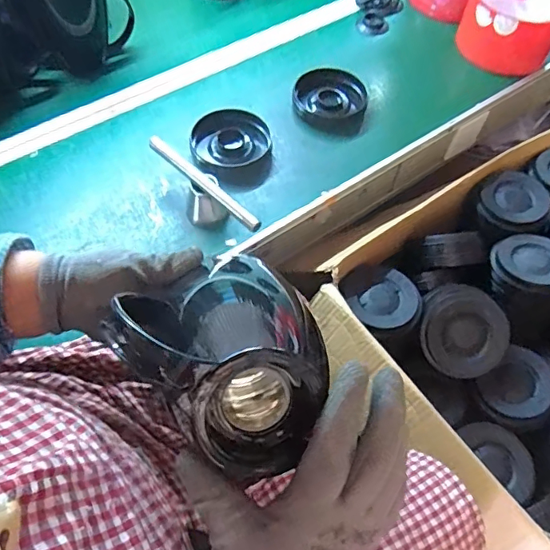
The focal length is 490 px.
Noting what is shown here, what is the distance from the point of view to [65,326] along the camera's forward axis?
1.318 ft

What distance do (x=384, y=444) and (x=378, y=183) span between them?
2.130ft

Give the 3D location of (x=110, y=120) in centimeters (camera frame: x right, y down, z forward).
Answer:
(-25.6, -24.1, 77.9)

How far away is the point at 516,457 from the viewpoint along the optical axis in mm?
678

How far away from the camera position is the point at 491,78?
35.71 inches

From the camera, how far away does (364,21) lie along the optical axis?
962 millimetres

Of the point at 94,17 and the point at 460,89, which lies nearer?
the point at 94,17

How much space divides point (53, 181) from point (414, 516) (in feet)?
2.105

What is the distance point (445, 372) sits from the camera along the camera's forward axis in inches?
27.97

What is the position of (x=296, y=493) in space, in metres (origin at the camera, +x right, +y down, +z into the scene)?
(0.012, 0.119, 0.265)

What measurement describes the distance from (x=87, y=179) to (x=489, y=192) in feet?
2.107

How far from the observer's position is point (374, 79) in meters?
0.888

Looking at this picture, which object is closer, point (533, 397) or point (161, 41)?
point (533, 397)

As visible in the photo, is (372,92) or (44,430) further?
(372,92)

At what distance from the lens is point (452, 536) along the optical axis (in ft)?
1.383

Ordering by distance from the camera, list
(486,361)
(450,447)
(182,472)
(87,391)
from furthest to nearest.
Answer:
(486,361) > (450,447) > (87,391) > (182,472)

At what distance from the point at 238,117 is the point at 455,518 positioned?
60.8cm

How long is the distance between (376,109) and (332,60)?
160mm

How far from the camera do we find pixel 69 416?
32.9 centimetres

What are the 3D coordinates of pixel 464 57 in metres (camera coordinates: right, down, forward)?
(0.351, -0.402, 0.916)

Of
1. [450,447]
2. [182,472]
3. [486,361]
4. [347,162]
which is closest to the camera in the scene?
[182,472]

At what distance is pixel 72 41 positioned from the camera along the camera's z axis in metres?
0.828

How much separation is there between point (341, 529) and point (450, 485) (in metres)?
0.238
